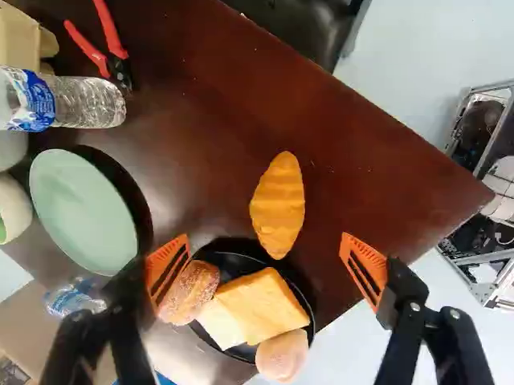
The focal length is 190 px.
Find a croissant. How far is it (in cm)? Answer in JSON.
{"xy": [276, 207], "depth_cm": 21.7}
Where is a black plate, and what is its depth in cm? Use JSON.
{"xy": [230, 260], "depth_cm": 30.6}
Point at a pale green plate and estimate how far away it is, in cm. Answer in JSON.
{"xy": [81, 213], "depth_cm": 36.3}
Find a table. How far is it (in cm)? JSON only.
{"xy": [209, 103], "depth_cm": 23.5}
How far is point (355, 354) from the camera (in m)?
1.225
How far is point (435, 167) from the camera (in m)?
0.198
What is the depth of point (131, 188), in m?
0.316
